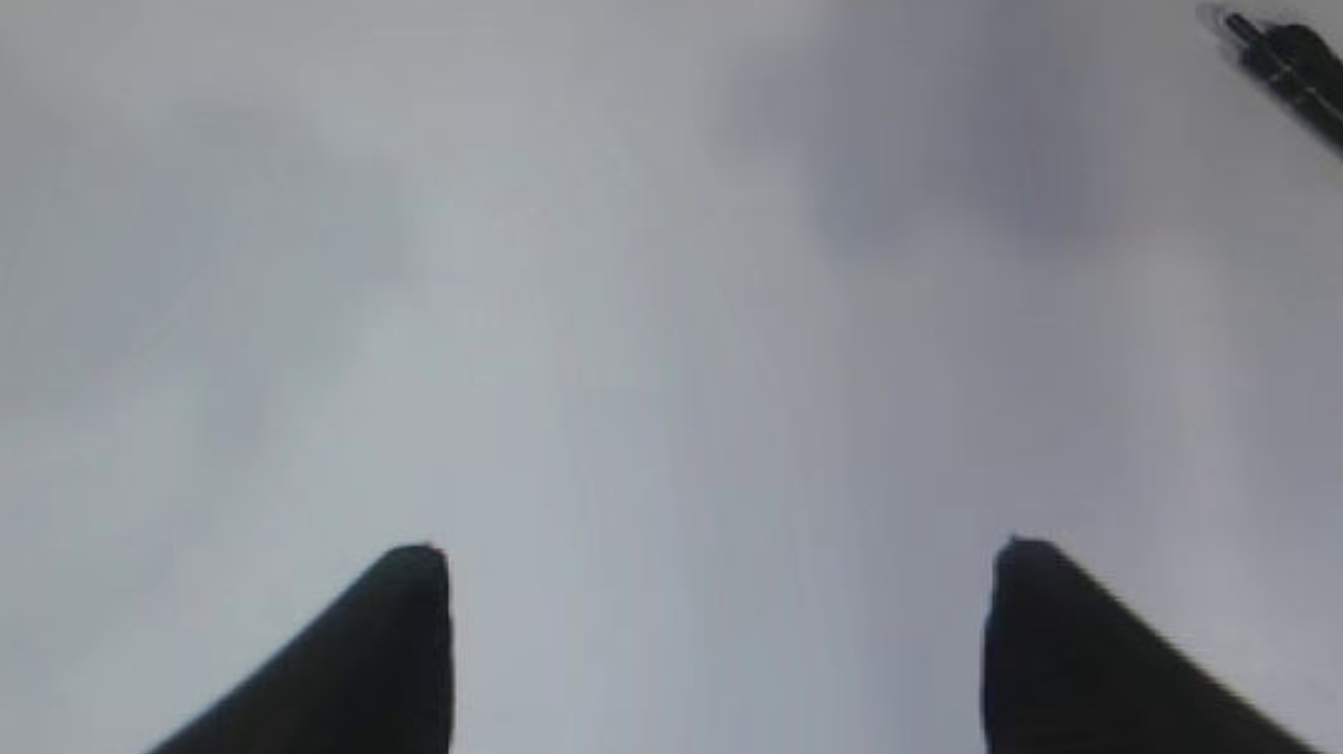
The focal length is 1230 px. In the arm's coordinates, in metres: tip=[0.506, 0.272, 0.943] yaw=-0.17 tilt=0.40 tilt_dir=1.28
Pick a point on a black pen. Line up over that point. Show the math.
Black pen: pixel (1286, 58)
Spot straight below the gripper: (672, 466)
Gap right in the image ≈ 0.144 m
Gap up in the image ≈ 0.097 m
Image right, in the arm's axes = (cos(yaw), sin(yaw)) = (cos(-0.17), sin(-0.17)) = (0.986, -0.169)
Image up, in the arm's axes = (-sin(yaw), cos(yaw)) = (0.169, 0.986)
Move = gap right · image right + gap up · image up = 0.144 · (0.986, -0.169) + 0.097 · (0.169, 0.986) = (0.158, 0.071) m
New position = tip + move = (0.506, 0.272) + (0.158, 0.071) = (0.664, 0.343) m
Distance to move = √(0.158² + 0.071²) = 0.173 m
Lined up before moving (within 0.02 m)? 0.173 ≥ 0.02, so no
